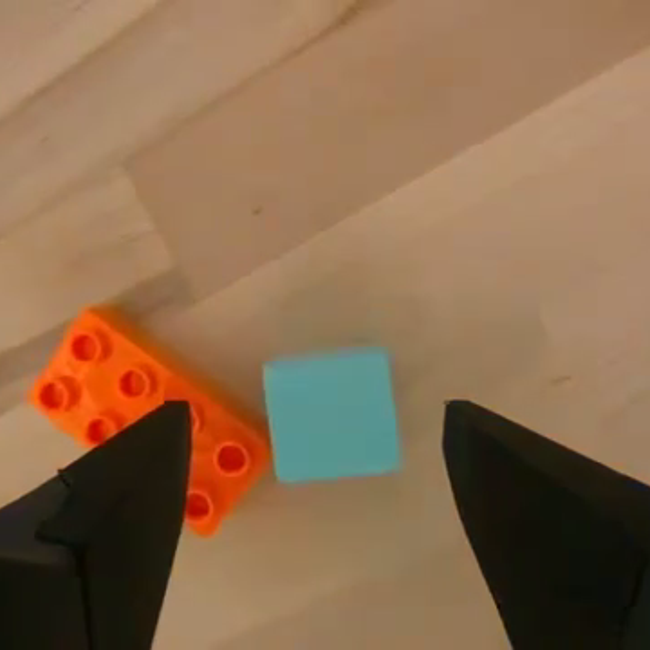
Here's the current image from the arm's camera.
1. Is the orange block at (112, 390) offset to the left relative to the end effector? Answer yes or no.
Yes
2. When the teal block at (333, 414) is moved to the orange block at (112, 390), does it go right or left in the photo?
Left
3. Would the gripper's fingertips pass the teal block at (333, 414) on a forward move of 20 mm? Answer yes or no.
No
